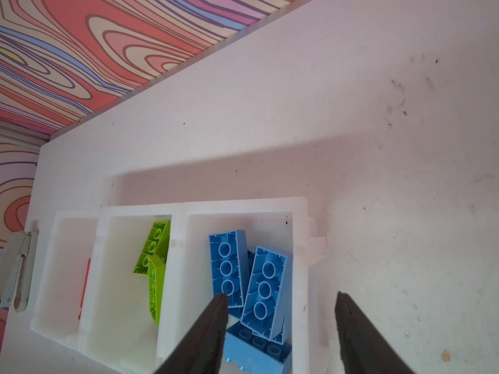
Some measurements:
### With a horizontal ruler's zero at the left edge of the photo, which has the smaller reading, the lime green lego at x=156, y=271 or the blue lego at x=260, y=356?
the lime green lego

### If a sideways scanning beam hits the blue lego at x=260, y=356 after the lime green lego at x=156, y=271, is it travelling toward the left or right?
right

